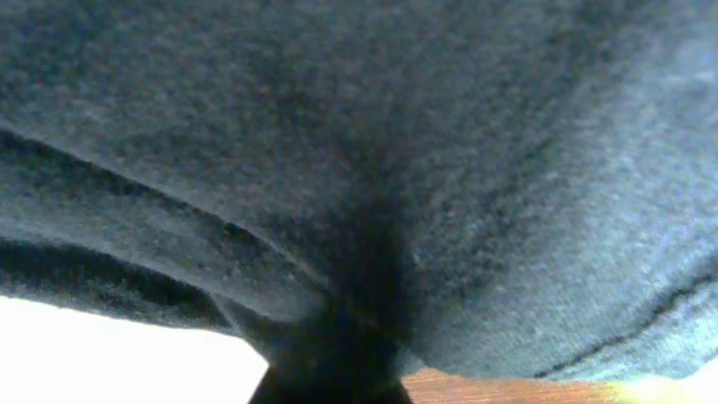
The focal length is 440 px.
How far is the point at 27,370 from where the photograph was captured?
0.118m

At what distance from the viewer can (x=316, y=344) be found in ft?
0.263

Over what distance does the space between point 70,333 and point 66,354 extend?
0.012m

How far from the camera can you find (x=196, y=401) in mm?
129

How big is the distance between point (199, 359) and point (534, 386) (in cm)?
8.6

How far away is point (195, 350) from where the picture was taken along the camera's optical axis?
10.9 centimetres

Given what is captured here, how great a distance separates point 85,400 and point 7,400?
2.6cm

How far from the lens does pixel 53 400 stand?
132mm

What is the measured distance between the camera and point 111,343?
108mm

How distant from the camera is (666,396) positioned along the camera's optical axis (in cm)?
11.9

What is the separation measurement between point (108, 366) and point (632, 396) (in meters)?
0.138

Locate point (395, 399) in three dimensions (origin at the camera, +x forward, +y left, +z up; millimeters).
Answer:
(63, -5, -27)

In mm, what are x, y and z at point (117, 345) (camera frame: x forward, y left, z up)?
(108, 60, -36)

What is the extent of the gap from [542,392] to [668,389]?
0.030 meters

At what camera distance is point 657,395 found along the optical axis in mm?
118

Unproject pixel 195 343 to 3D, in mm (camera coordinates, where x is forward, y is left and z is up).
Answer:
(106, 40, -34)

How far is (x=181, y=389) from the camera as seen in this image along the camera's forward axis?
124 millimetres
